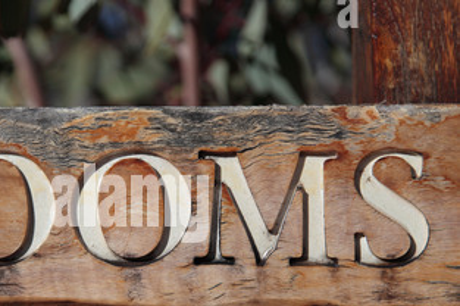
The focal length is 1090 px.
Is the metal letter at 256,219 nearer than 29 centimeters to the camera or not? Nope.
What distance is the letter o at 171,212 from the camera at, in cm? Approximately 66.5 centimeters.
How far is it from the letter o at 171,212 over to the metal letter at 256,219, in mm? About 52 millimeters, straight-line.
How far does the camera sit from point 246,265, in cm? The depth is 66.4 centimeters.
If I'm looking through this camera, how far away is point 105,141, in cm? Roughly 66.7 centimeters from the viewpoint.
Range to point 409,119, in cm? That's 66.1 centimeters.
